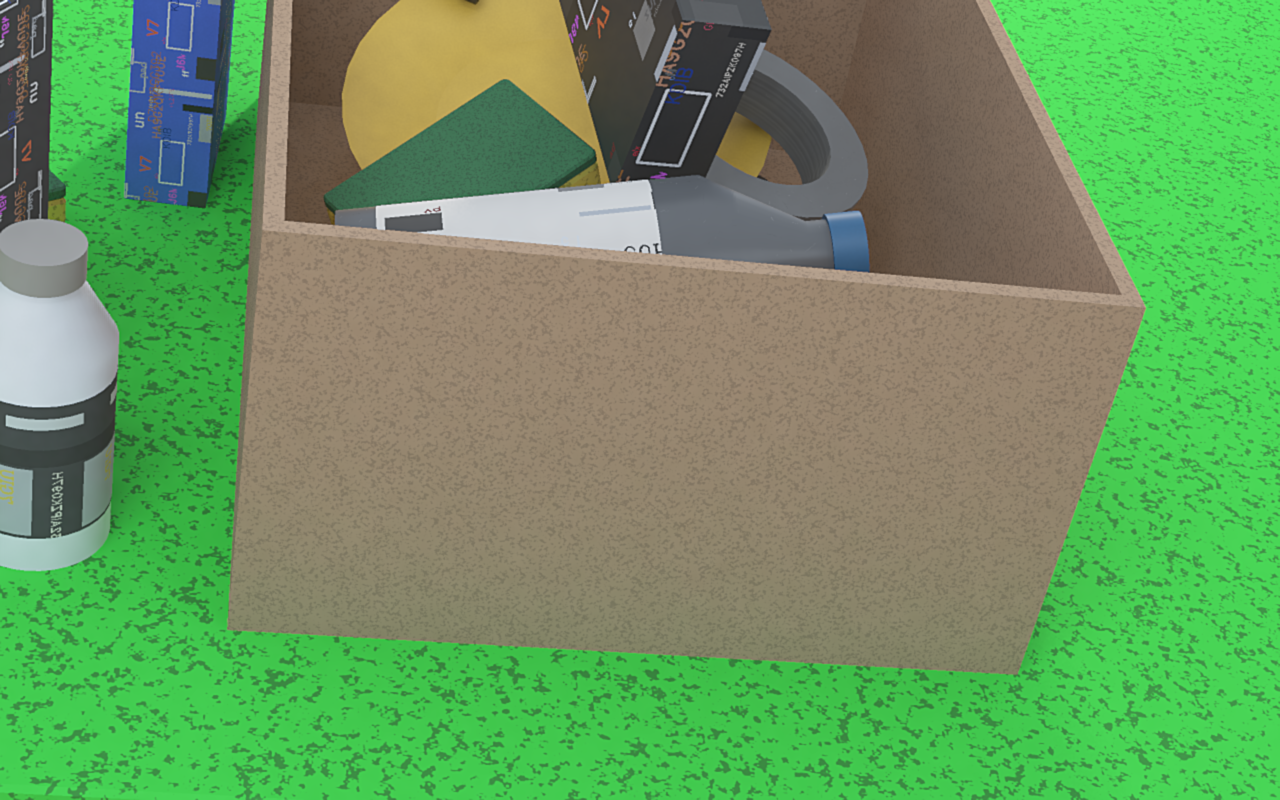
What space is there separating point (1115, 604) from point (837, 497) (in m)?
0.169

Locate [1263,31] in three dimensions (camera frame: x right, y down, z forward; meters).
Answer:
(0.388, -0.229, 1.439)

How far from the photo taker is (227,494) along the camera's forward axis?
2.944 feet

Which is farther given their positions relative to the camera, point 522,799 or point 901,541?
point 901,541

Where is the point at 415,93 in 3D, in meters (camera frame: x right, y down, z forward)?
(-0.101, -0.138, 1.041)

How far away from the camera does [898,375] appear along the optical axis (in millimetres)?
799

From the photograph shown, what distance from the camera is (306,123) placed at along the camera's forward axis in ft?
3.731

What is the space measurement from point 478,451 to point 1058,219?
23.7 cm

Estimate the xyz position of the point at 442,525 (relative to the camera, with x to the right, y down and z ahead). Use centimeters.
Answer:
(-7.0, 4.4, 81.7)

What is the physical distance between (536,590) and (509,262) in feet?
0.464

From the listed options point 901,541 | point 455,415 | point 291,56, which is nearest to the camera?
point 455,415

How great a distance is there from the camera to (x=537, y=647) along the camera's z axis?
855 millimetres

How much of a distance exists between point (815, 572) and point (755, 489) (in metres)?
0.047

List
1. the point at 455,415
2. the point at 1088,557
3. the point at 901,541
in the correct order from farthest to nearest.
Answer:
the point at 1088,557
the point at 901,541
the point at 455,415

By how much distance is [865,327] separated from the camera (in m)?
0.785

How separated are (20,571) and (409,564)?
0.472 feet

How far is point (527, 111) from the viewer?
96.9 cm

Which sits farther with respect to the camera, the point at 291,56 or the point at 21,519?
the point at 291,56

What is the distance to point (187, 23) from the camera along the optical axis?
100.8 cm

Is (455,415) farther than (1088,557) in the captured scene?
No

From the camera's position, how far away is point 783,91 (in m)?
1.011

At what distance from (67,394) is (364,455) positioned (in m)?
0.106

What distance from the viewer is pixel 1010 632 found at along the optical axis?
2.873 feet
